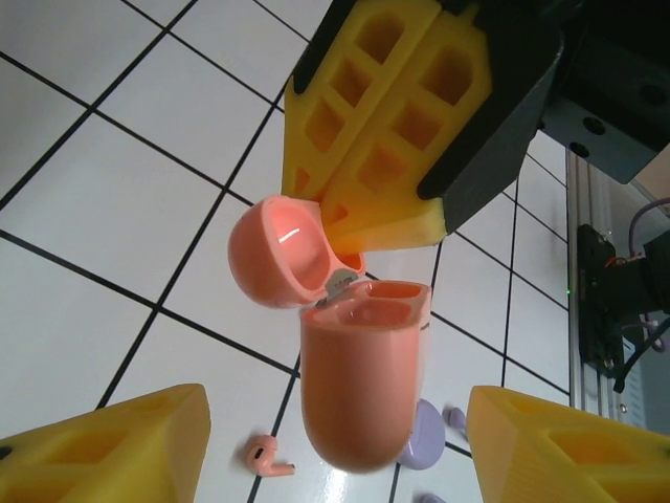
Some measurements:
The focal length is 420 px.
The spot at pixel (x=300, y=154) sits 4 inches from the camera.
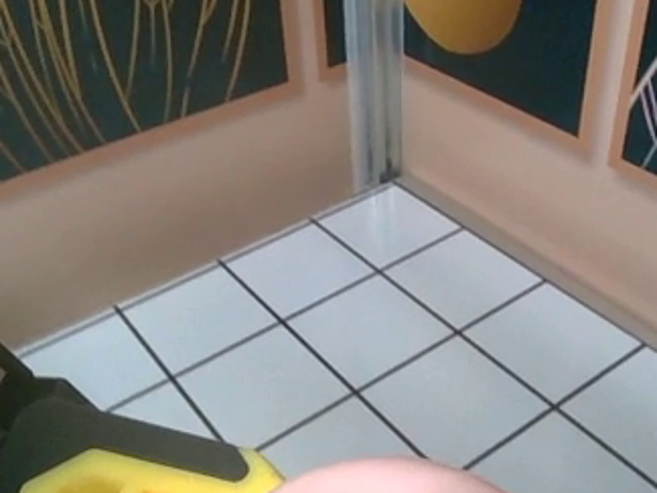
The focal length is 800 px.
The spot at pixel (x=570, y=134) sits 25 inches from the camera.
